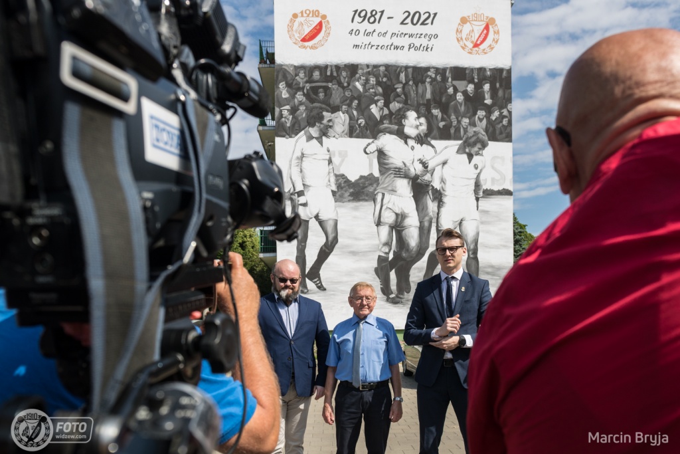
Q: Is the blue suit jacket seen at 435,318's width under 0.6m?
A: yep
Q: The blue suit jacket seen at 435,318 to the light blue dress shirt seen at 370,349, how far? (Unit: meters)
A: 0.44m
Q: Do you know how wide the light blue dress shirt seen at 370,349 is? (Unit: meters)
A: 0.44m
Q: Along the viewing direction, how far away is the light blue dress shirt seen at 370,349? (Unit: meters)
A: 4.42m
